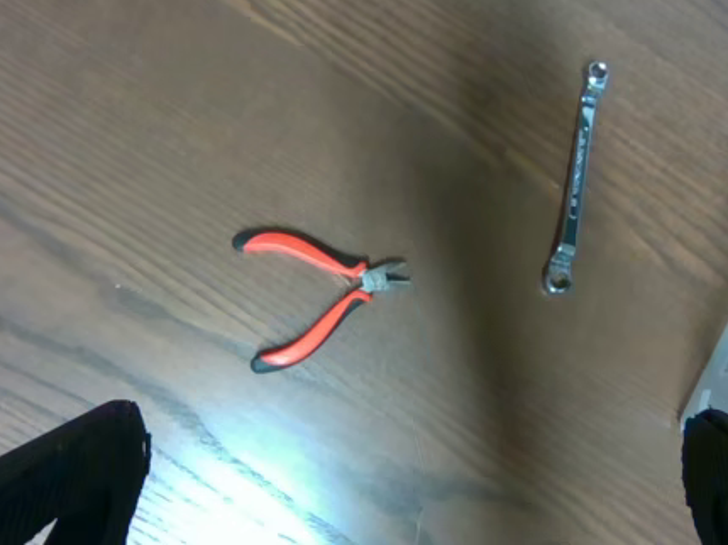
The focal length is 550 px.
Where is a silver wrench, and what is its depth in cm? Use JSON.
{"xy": [557, 268], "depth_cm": 36.5}
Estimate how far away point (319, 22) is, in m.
0.374
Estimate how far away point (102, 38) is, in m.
0.352
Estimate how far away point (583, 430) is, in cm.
35.6
